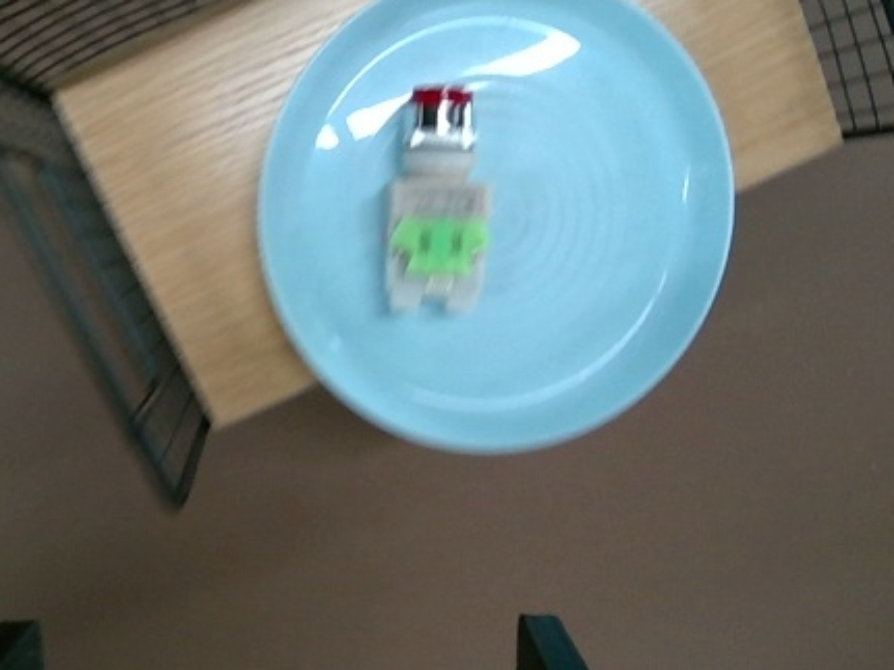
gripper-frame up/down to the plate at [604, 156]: up: 11.6 cm
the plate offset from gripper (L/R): right: 11.2 cm
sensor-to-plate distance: 30.3 cm
